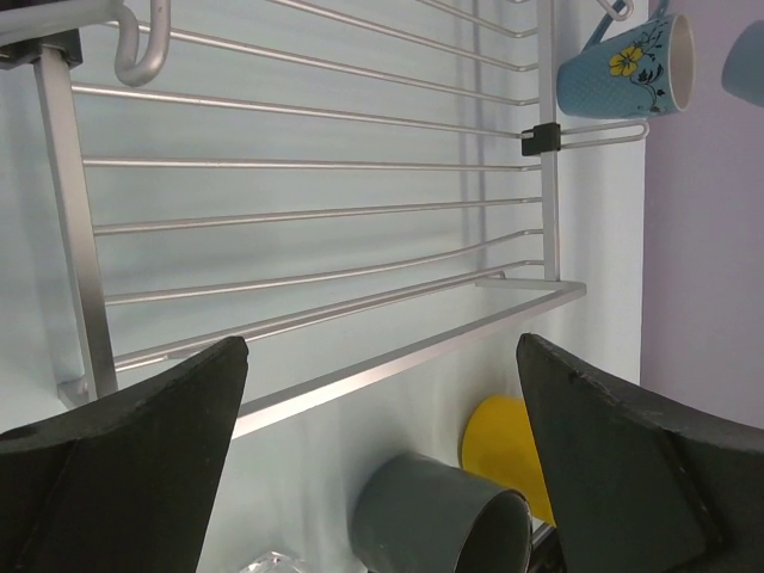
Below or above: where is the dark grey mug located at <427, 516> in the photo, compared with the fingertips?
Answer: Below
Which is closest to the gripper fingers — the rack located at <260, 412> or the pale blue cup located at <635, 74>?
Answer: The rack
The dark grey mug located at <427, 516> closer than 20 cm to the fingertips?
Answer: Yes
